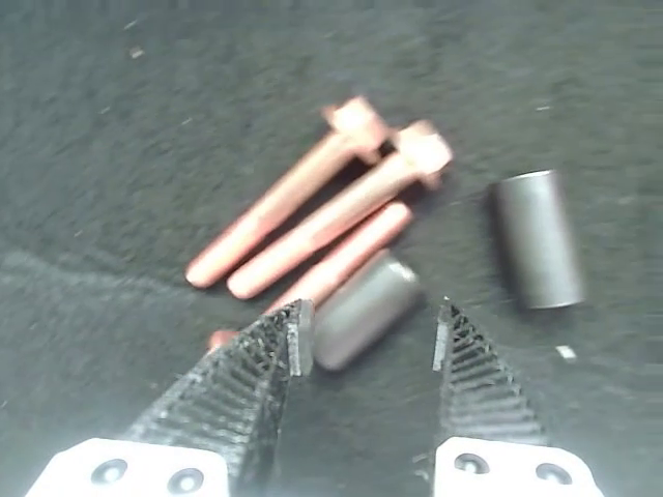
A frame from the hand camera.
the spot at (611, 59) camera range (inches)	5
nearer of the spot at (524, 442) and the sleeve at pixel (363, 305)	spot at (524, 442)
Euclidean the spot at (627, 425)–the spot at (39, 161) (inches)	9
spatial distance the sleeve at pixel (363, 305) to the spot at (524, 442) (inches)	3
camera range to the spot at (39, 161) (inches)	7
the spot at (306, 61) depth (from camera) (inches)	6
